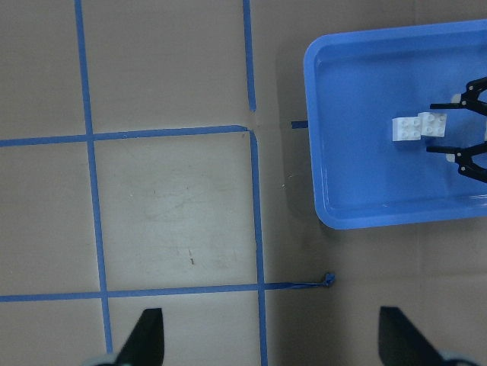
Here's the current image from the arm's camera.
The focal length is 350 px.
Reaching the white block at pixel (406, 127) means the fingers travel 8.4 inches right, 4.0 inches up and 13.5 inches forward.
